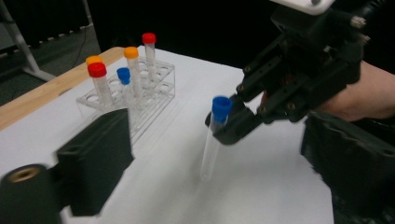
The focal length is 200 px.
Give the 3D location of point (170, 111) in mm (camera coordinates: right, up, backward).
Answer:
(-52, 2, -387)

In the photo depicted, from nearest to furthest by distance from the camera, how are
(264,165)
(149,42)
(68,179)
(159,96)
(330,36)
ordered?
(68,179)
(330,36)
(264,165)
(149,42)
(159,96)

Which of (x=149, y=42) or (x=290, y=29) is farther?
(x=149, y=42)

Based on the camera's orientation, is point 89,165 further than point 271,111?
No

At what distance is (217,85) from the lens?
1.511 feet

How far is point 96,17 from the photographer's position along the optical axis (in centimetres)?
128.8

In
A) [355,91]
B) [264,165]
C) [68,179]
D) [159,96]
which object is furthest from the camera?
[159,96]

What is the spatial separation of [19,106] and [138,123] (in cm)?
26.3

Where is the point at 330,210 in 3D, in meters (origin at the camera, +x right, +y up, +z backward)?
(0.169, -0.124, -0.255)

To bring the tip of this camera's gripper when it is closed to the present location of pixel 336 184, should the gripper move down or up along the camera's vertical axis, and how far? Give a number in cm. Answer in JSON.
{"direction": "down", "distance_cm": 1.8}

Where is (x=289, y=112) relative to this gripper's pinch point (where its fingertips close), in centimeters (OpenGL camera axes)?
(6.4, 0.7, -4.8)

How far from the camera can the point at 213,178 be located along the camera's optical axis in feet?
0.927

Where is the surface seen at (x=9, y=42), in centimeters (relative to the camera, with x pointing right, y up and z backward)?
(-128.2, 47.7, -137.4)

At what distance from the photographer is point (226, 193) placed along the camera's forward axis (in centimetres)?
26.7

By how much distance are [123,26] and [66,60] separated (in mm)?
730

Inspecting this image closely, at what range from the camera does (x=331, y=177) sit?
0.238 feet

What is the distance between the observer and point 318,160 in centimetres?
7.8

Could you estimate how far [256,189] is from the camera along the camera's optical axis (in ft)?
0.896

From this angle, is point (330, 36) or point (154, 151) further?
point (154, 151)

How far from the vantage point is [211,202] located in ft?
0.844

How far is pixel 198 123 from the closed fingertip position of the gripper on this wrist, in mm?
252

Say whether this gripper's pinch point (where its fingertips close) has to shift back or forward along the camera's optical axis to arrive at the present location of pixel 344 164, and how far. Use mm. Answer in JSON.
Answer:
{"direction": "back", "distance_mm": 46}

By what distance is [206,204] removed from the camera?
25.5 centimetres

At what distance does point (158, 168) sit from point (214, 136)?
0.143 meters

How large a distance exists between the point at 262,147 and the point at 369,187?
11.01 inches

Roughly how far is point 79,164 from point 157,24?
1314 mm

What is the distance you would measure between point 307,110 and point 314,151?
0.309 ft
